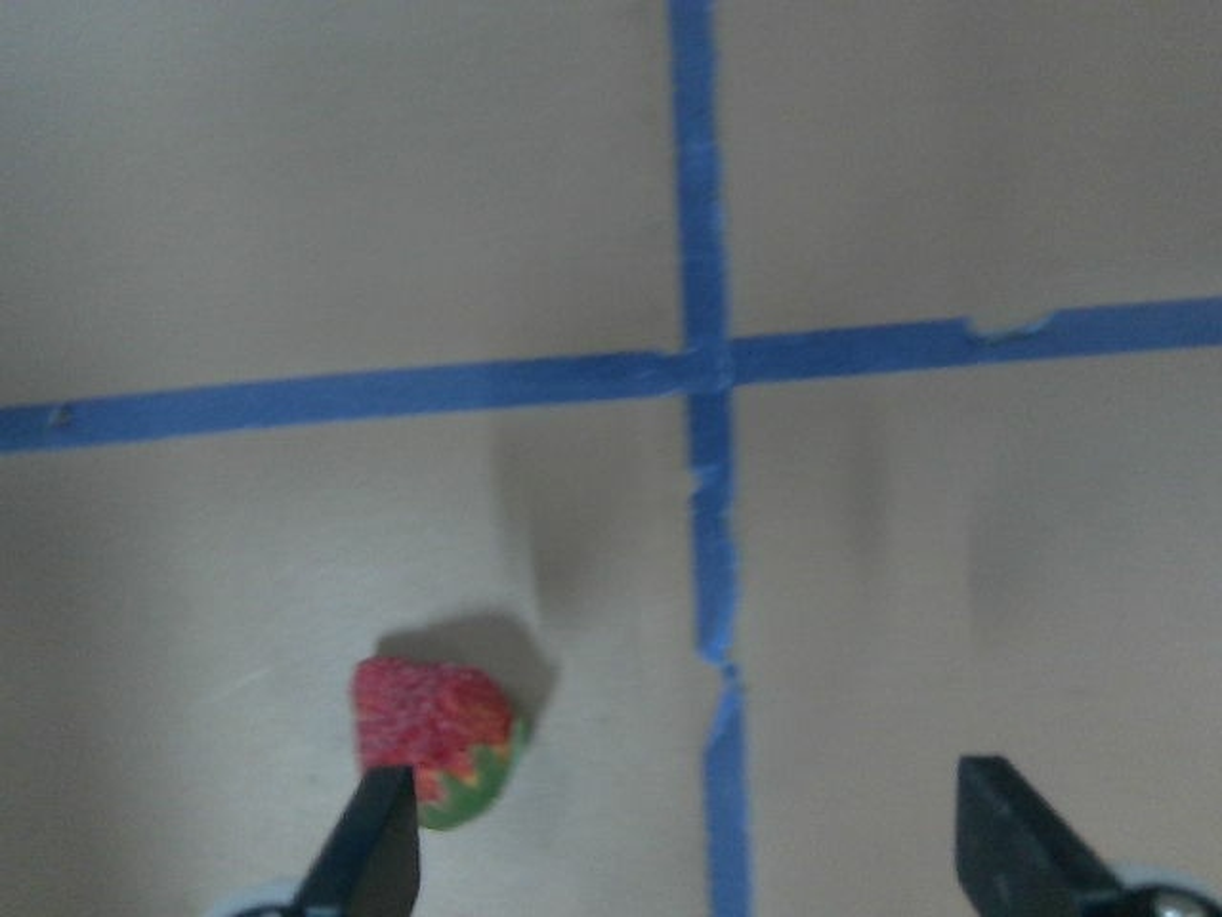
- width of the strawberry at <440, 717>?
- 3.2 cm.
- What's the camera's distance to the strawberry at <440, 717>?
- 16.8 cm.
